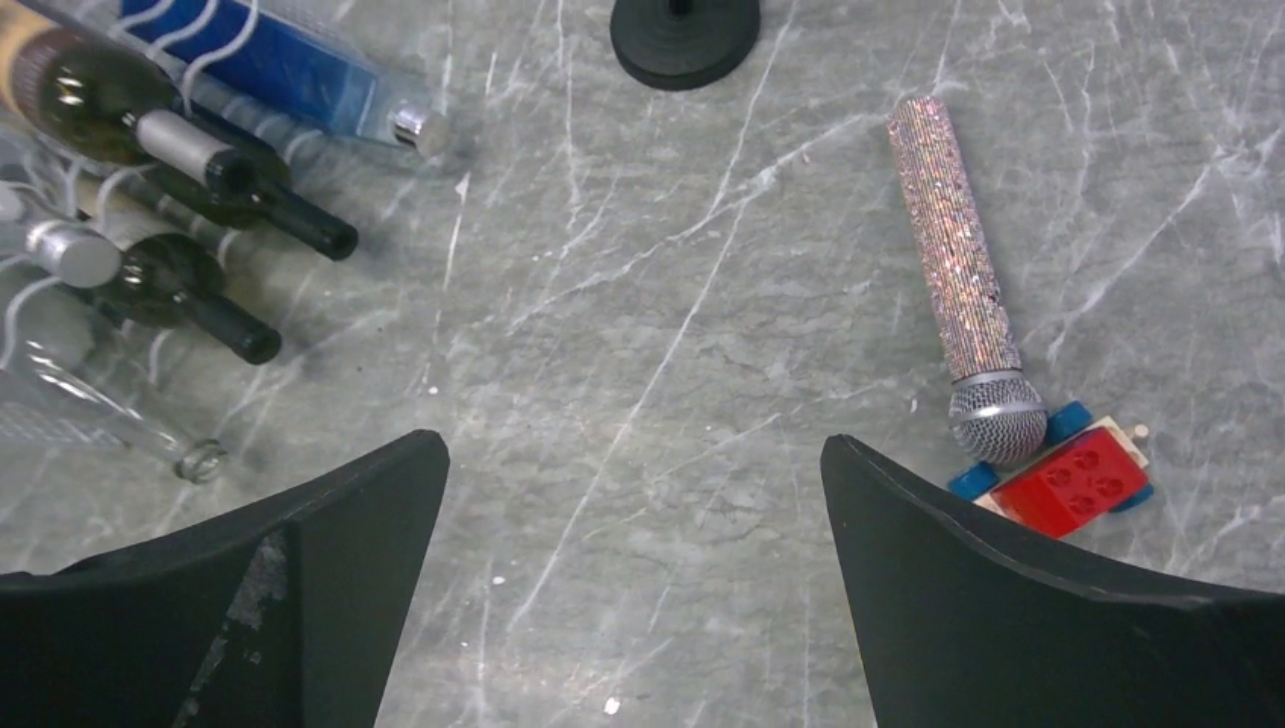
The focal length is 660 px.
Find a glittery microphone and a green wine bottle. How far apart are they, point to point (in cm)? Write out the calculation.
Glittery microphone: at (997, 405), depth ≈ 35.6 cm
Green wine bottle: at (82, 87), depth ≈ 38.9 cm
Gap across the image ≈ 56.1 cm
Depth gap = 38.9 − 35.6 = 3.3 cm
Straight-line distance = √(gap across the image² + depth gap²) = √(56.1² + 3.3²) = 56.2 cm
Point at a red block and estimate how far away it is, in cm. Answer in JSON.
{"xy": [1085, 476], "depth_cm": 32.5}
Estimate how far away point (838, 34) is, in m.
0.483
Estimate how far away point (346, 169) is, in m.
0.542
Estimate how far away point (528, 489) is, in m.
0.447
